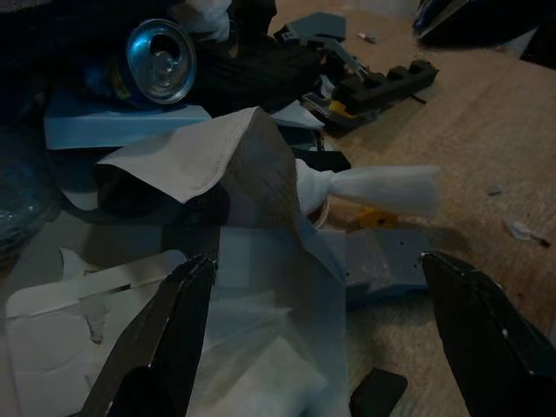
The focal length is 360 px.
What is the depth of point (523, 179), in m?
0.332
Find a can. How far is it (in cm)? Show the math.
Location: (153, 71)
Edges: (112, 98), (190, 39)
Span in pixels = √((190 − 112)² + (98 − 39)²) = 98 px
Actual span ≈ 6.6 cm
Distance from the camera = focal length × actual span / span in pixels = 360 × 6.6 / 98 = 24.2 cm
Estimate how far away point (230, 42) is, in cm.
38.1
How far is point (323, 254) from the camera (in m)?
0.198
